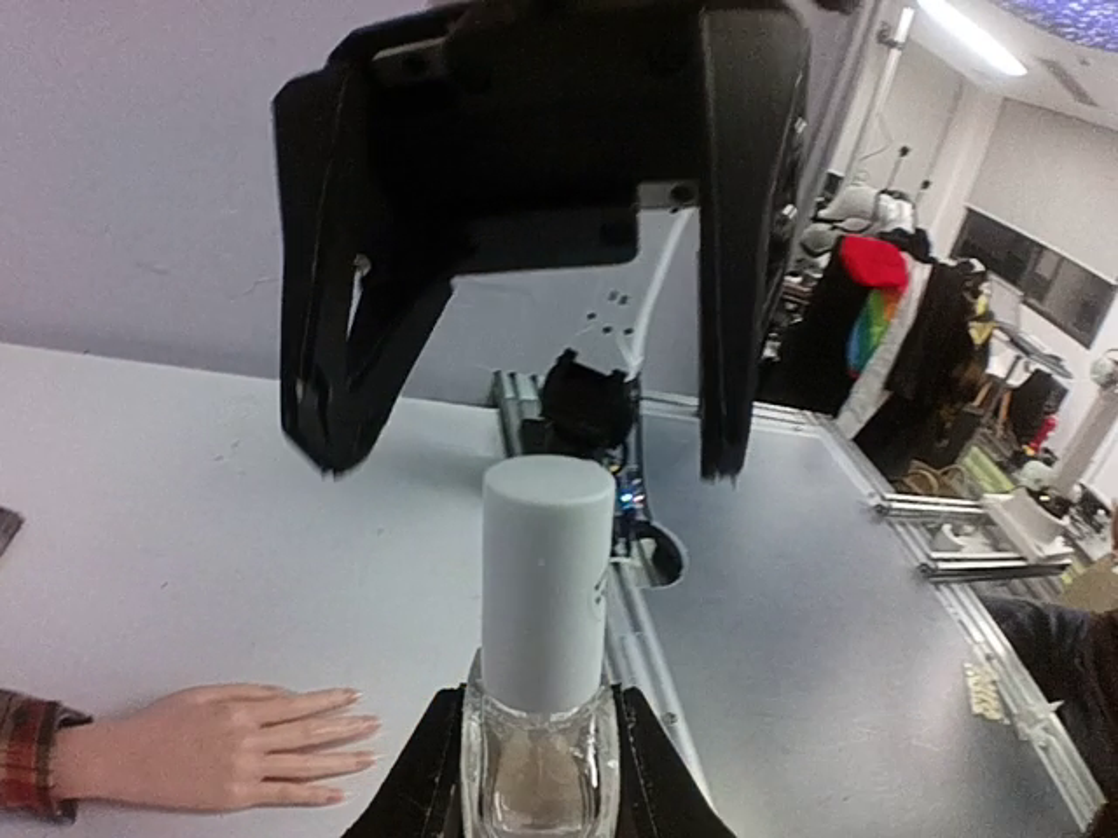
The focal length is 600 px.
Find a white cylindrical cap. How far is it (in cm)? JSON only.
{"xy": [549, 505], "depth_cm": 6.6}
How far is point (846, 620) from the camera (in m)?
0.533
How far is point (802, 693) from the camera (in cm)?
44.3
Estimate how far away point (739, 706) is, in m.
0.422
